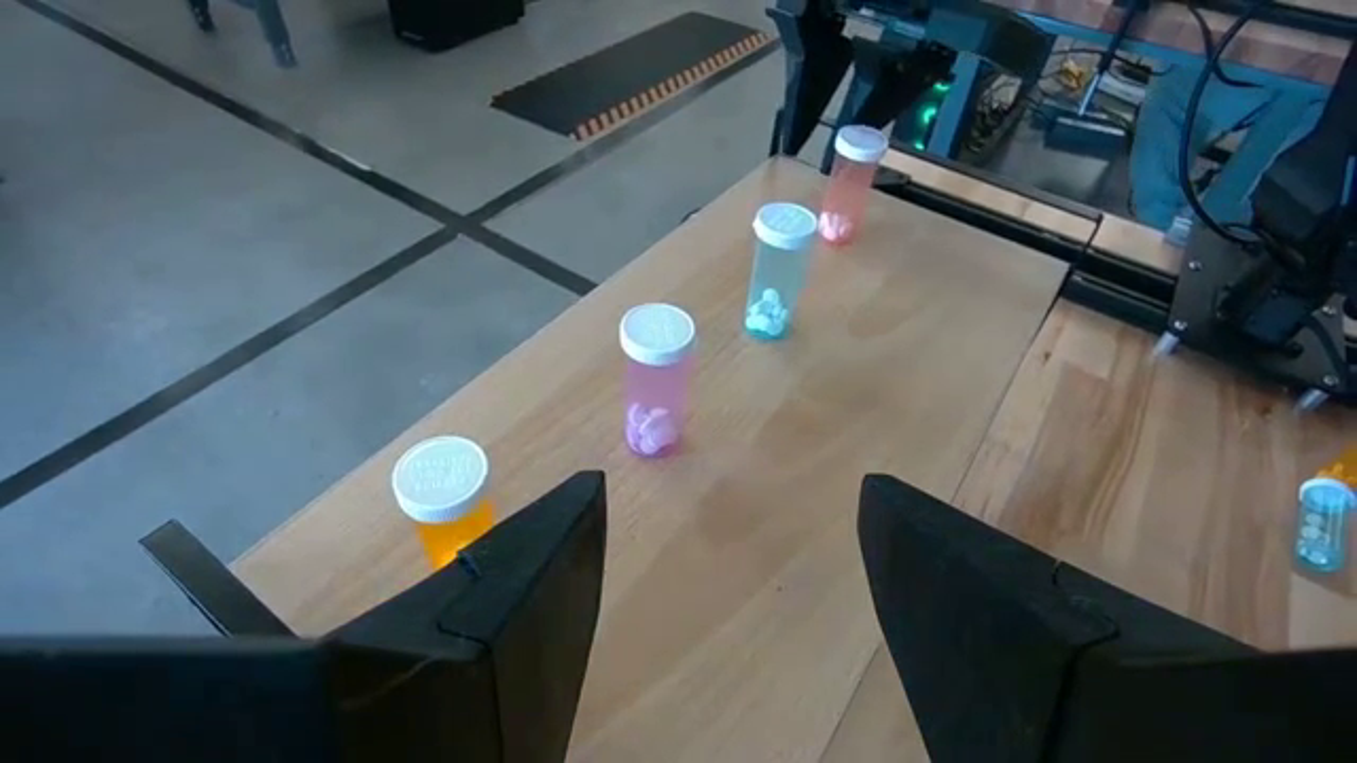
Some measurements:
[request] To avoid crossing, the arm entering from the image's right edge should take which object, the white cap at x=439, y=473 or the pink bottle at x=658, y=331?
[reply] the pink bottle
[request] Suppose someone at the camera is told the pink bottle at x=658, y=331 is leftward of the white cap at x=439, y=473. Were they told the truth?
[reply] no
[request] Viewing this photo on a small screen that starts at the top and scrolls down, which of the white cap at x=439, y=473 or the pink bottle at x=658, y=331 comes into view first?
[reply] the pink bottle
